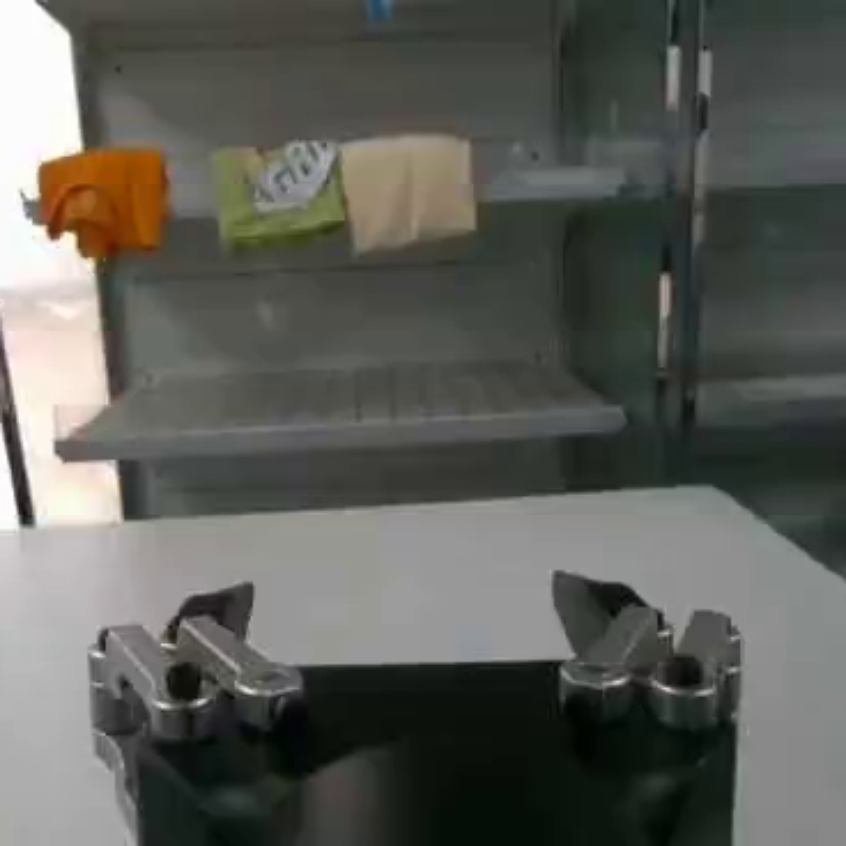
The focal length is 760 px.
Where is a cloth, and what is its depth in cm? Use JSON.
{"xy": [410, 171], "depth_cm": 111.3}
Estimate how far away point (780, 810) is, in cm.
31.2
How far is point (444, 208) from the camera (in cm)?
112.2
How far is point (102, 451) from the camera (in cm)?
119.8
